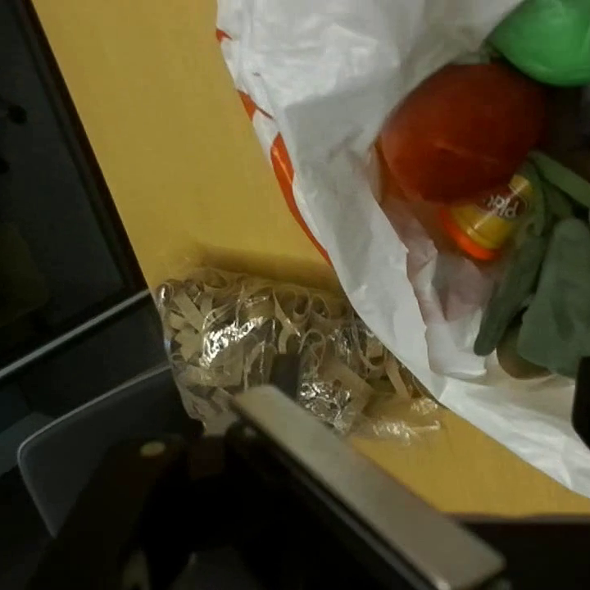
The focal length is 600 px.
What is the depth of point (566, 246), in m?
0.294
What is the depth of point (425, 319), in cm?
36.0
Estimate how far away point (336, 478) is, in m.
0.091
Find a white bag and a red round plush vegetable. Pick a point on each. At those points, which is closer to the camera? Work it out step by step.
White bag: at (328, 58), depth ≈ 23.1 cm
Red round plush vegetable: at (462, 129), depth ≈ 26.1 cm
Comparison: 23.1 < 26.1
Answer: white bag
